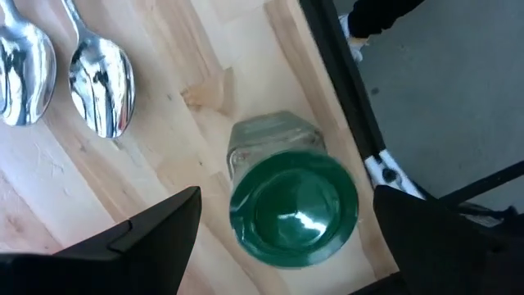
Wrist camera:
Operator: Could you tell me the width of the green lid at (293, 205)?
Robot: About 4.2 cm.
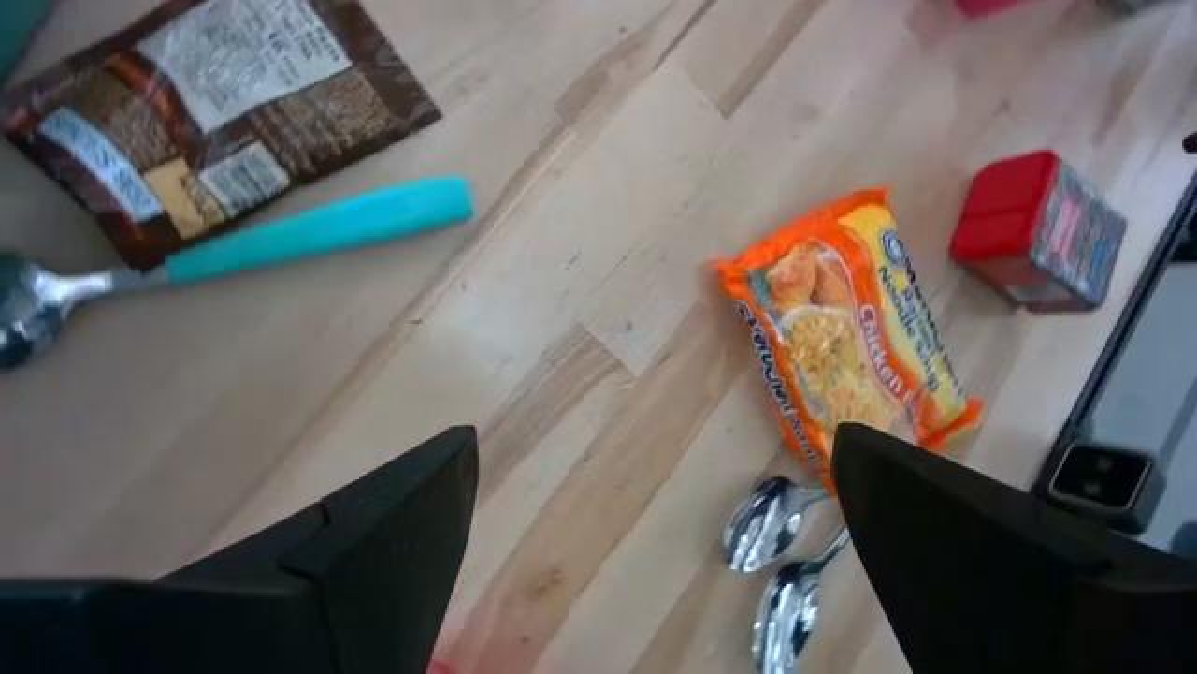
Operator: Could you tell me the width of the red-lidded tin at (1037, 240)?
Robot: About 9.5 cm.
